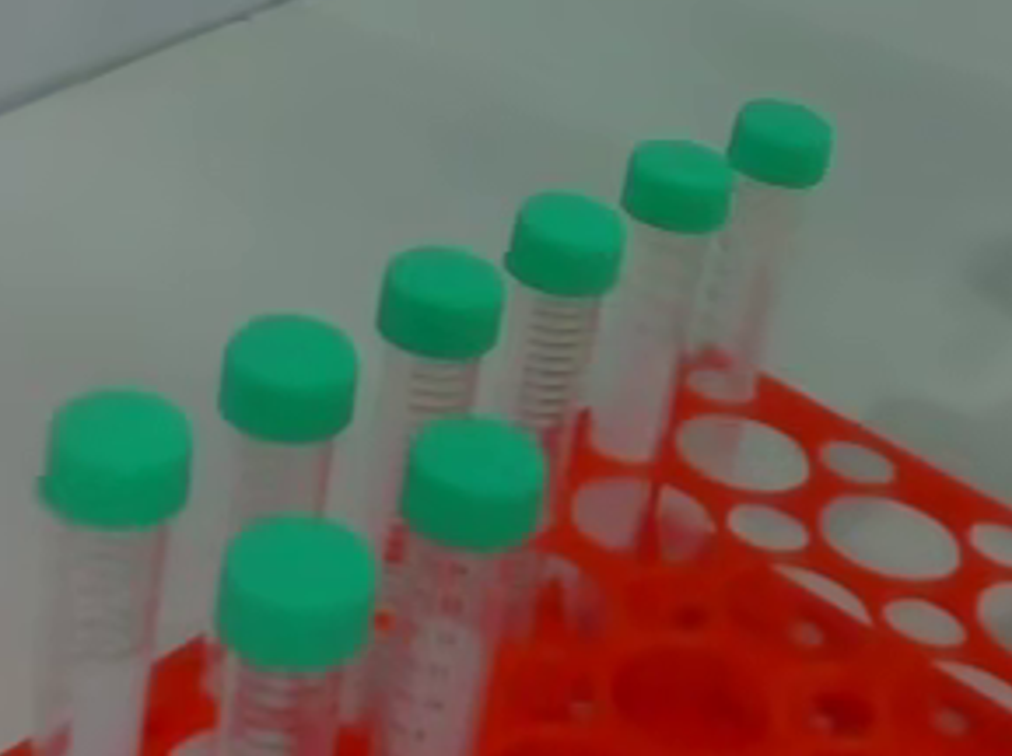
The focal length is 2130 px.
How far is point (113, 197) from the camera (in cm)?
56.0
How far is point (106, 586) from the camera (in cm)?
27.8
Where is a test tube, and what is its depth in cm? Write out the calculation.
Pixel: (782, 141)
Edges: (720, 390), (792, 101)
Size in pixels = √((792 - 720)² + (390 - 101)²) = 298 px
Real size ≈ 6.1 cm
Distance from the camera = focal length · real size / size in pixels = 2130 · 6.1 / 298 = 43.6 cm
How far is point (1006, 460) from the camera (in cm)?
53.0
